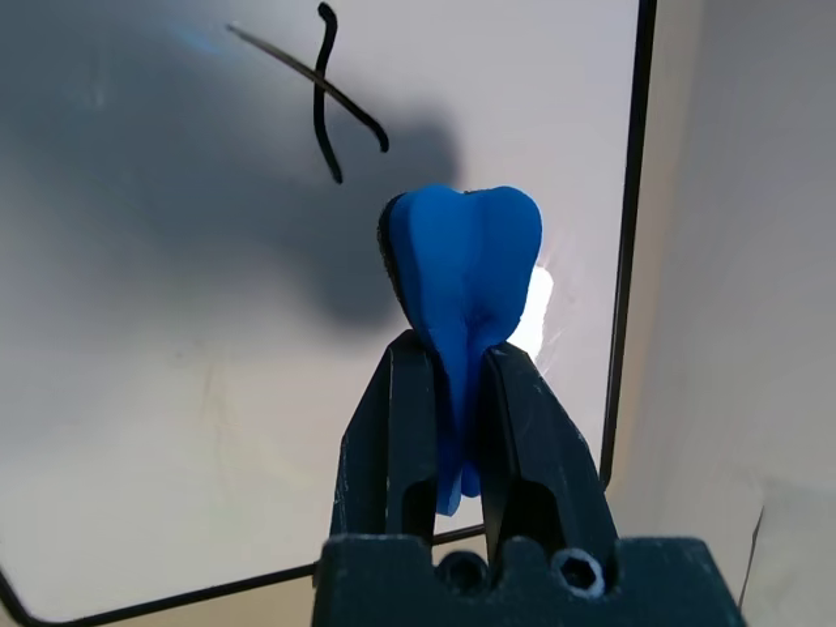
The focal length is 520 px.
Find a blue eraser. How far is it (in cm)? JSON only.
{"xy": [463, 251], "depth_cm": 10.9}
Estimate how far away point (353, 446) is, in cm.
8.5
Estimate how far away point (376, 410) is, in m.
0.091
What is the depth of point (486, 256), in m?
0.111
